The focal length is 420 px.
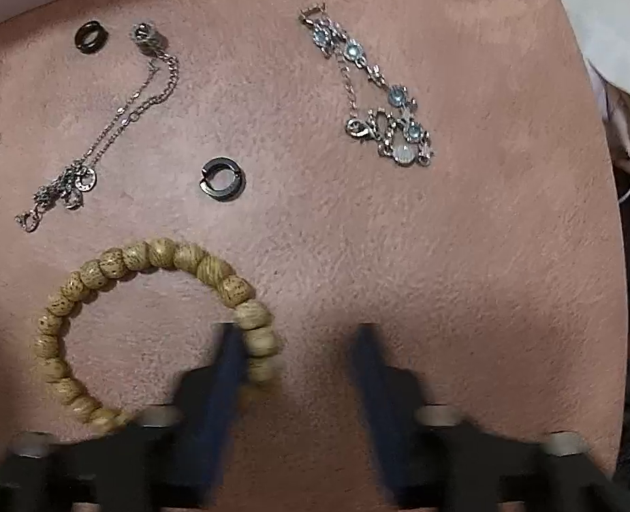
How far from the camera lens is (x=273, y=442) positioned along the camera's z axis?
12.8 cm

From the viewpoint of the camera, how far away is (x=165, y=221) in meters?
0.13

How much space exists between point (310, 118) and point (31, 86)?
11.4cm

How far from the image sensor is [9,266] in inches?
4.97

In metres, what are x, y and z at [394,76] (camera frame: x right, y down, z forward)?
(0.028, -0.062, 0.135)

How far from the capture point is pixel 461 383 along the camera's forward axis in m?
0.13

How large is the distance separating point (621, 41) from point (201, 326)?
1.986ft

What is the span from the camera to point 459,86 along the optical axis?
13.6 cm

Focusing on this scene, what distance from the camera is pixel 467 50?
0.451 feet

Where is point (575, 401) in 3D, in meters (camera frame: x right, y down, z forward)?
(0.100, 0.057, 0.133)

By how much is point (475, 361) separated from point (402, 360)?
0.03m

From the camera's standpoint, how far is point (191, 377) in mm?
94

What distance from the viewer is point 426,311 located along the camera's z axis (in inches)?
5.18

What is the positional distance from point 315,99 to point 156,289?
3.21 inches
